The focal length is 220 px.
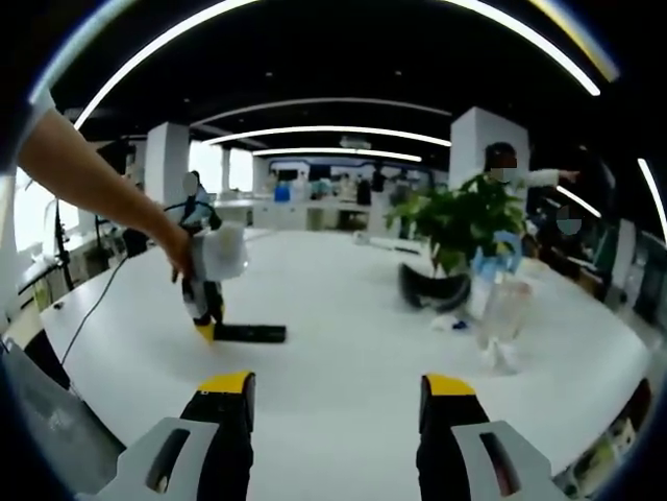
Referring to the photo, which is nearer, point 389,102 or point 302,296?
point 302,296

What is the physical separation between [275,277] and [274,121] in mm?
4425

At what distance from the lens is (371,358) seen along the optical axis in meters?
0.324

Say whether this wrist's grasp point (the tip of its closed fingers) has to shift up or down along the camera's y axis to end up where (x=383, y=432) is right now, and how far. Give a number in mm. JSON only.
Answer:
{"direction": "down", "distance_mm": 132}

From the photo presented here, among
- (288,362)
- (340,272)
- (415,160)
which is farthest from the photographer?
(415,160)

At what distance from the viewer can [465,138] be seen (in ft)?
7.516

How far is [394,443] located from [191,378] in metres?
0.282

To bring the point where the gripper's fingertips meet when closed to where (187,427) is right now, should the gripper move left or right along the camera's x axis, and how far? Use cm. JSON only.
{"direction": "left", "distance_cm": 6.5}

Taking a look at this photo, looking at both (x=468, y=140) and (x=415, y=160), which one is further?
(x=415, y=160)

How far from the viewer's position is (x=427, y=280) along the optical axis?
0.517 metres

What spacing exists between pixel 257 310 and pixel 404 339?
11.59 inches

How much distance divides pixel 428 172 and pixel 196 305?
189.13 inches

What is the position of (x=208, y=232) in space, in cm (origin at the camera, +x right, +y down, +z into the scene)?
(-16.5, -4.9, 25.1)

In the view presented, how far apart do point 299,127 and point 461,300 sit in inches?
187.46

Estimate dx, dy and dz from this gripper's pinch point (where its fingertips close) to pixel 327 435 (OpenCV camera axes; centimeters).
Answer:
(-2.0, 12.9, 6.9)

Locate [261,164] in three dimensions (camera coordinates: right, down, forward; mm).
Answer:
(-1730, -2448, 4496)

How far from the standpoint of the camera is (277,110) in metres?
3.203

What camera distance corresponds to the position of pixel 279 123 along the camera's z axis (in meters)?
3.737

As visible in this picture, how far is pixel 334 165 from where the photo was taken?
4.341m

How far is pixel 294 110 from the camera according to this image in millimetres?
3255

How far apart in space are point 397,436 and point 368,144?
4.940m

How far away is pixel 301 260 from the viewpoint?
735 millimetres

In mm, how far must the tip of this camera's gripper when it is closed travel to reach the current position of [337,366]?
198

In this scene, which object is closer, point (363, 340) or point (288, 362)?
point (288, 362)

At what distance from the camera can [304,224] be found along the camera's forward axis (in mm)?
2750

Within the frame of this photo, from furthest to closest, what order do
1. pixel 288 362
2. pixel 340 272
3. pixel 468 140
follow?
pixel 468 140 > pixel 340 272 > pixel 288 362

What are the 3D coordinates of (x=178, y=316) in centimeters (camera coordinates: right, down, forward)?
(-33.0, 9.8, 37.3)
